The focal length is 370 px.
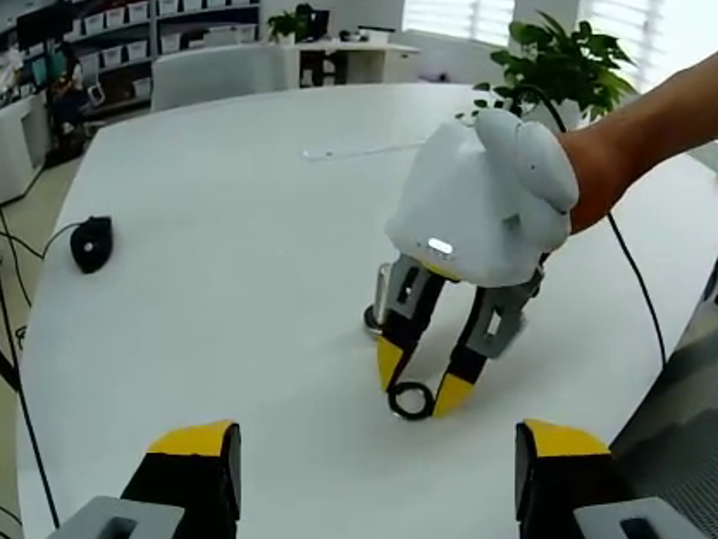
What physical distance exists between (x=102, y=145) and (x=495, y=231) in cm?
93.1

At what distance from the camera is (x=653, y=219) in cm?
55.4

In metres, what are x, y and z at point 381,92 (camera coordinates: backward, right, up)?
(-1.085, 0.071, 0.575)

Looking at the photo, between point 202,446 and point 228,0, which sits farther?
point 228,0

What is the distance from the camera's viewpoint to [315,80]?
2959 millimetres

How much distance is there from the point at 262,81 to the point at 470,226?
1089mm

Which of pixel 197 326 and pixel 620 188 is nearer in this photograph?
pixel 620 188

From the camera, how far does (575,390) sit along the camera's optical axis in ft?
0.884

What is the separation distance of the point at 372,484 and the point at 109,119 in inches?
159.47

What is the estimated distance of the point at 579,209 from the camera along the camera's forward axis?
17.8cm

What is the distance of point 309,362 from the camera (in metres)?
0.289

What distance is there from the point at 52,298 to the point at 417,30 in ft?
14.009

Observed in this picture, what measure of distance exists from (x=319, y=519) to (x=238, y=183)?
1.546 feet

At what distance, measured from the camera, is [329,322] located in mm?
324

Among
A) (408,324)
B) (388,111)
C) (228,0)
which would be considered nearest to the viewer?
(408,324)

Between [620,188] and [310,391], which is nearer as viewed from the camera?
[620,188]

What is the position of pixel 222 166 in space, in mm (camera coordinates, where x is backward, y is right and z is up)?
(-581, -234, 177)

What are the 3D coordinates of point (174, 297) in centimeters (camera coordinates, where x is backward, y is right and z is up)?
(-33.5, -18.6, -2.8)

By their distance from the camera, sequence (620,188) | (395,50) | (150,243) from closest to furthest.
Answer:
(620,188) < (150,243) < (395,50)

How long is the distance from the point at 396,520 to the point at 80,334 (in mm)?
327

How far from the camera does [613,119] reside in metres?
0.176

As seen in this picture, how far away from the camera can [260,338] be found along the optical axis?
0.996 feet

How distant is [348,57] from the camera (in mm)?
2917
